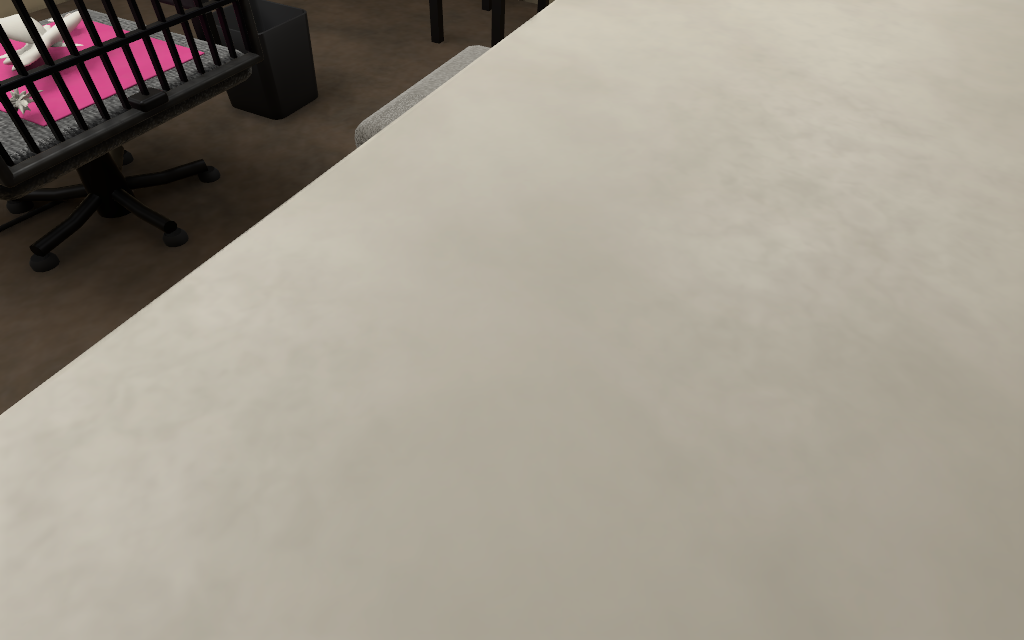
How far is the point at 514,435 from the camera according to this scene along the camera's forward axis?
0.517m

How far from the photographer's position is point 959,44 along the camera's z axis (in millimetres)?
1201

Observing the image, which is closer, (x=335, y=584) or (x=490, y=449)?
(x=335, y=584)

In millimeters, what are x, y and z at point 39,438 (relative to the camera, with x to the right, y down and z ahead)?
(-401, 101, 498)

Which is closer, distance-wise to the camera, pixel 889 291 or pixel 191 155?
pixel 889 291

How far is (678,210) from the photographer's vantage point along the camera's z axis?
0.761 metres

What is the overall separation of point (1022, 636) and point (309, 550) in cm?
51.8

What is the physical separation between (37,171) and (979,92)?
189.4 cm

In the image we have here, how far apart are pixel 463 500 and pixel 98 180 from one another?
6.224ft

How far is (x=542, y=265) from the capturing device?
67.6 cm

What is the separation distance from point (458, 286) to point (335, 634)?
357 mm

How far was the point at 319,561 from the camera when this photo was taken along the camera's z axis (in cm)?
43.5

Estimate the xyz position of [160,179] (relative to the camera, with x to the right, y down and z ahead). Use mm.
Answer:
(-1166, -466, 1946)

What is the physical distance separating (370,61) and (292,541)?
276.6 cm

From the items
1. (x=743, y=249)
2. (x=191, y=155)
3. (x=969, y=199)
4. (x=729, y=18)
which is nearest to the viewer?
(x=743, y=249)

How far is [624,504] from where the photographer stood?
1.560 feet

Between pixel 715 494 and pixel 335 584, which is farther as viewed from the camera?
pixel 715 494

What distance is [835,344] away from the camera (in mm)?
607

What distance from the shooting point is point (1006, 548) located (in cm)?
46.2

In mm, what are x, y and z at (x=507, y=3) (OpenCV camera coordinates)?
(-26, -1831, 3394)

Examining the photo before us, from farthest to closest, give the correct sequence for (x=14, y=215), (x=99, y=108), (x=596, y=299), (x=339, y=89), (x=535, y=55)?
(x=339, y=89)
(x=14, y=215)
(x=99, y=108)
(x=535, y=55)
(x=596, y=299)

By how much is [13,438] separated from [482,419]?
39.7 centimetres

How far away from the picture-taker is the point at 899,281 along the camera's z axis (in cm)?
68.0
